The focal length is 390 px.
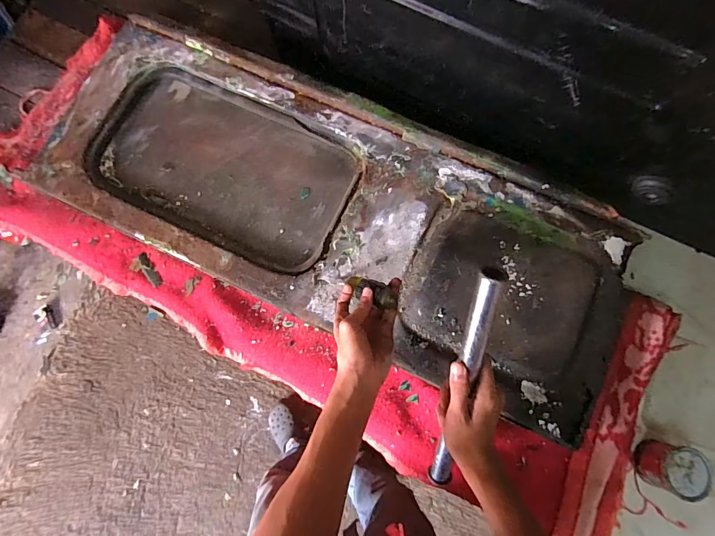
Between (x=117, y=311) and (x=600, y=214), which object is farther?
(x=117, y=311)

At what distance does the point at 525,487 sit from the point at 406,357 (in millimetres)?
280

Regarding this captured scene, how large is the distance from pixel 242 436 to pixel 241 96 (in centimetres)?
103.4

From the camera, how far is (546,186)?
0.633 meters

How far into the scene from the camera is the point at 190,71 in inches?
27.67

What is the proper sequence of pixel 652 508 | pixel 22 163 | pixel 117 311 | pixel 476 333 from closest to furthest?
pixel 476 333 → pixel 652 508 → pixel 22 163 → pixel 117 311

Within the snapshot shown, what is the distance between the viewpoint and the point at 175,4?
84.9cm

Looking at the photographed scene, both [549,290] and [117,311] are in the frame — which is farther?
[117,311]

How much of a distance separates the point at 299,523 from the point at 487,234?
0.482 m

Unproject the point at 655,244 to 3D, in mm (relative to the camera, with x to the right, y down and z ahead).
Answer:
(520, -41, 676)

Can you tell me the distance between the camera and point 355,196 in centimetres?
65.0

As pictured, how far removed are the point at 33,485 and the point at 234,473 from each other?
62.3 cm

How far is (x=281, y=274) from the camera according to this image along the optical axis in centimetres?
62.3

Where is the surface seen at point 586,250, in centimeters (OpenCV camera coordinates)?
(37.0, -2.8, 62.4)

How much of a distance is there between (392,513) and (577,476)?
0.349 m

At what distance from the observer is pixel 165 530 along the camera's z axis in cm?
118.8

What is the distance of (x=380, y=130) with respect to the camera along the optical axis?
26.38 inches

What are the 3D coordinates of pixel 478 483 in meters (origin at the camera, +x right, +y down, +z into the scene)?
(0.131, 0.233, 0.418)

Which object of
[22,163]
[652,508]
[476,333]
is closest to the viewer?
[476,333]

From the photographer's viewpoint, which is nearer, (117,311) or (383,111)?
(383,111)

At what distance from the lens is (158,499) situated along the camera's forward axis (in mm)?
1204

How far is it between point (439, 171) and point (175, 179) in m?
0.459

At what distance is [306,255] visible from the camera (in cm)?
64.6
